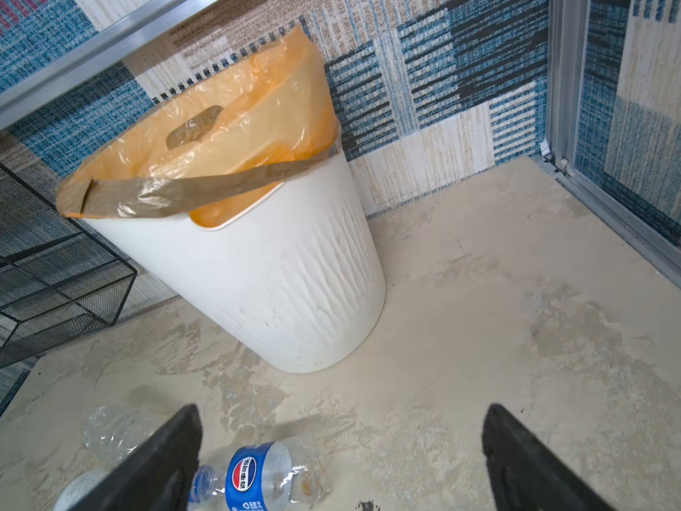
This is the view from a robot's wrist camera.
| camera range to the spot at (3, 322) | 666 mm |
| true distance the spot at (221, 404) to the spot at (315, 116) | 382 mm |
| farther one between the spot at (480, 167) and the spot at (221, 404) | the spot at (480, 167) |
